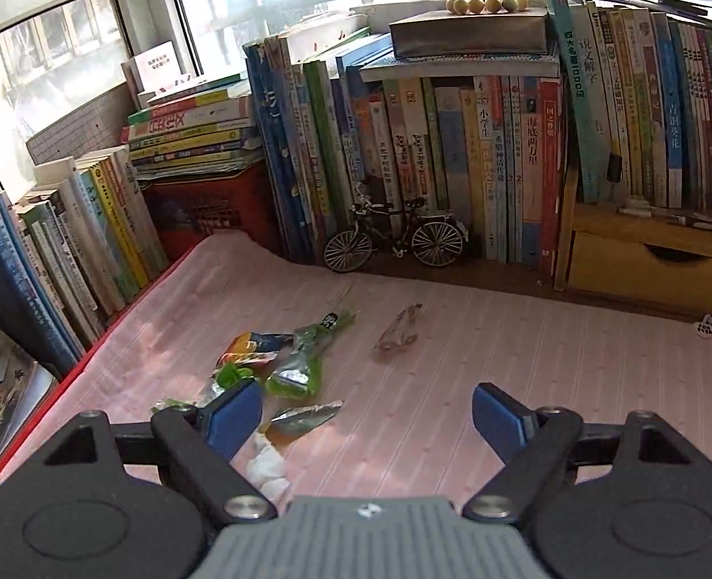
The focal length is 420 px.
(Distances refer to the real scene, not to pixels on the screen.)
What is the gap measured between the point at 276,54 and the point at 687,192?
1.556ft

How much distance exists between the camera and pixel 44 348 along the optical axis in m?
0.431

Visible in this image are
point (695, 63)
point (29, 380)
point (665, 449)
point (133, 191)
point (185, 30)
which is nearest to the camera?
point (665, 449)

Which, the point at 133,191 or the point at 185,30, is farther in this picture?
the point at 185,30

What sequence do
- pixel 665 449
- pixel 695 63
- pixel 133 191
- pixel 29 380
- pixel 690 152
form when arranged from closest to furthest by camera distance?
1. pixel 665 449
2. pixel 695 63
3. pixel 690 152
4. pixel 29 380
5. pixel 133 191

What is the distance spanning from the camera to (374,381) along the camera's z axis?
1.288 ft

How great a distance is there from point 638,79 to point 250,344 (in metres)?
0.479

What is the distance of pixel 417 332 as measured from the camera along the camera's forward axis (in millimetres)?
430

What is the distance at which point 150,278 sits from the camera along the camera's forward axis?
62.0 cm

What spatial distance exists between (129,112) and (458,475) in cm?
81.7

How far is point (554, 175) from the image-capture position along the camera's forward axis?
0.372 meters

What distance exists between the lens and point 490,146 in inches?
16.08

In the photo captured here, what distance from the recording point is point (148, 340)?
471mm

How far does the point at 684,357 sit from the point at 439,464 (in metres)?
0.268

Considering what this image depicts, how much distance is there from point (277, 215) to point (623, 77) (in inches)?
17.53

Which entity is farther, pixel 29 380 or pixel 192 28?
pixel 192 28

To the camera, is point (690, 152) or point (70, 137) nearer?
point (690, 152)

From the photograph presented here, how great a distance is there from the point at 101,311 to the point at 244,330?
26.1 cm

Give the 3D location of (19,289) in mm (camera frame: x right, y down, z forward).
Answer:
(-401, 2, 383)

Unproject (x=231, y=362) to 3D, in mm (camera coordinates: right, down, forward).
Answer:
(-116, 68, 377)

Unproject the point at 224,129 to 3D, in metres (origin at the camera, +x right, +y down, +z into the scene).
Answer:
(-0.165, -0.198, 0.479)

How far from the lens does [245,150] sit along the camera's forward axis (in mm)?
482

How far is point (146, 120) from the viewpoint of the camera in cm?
54.1
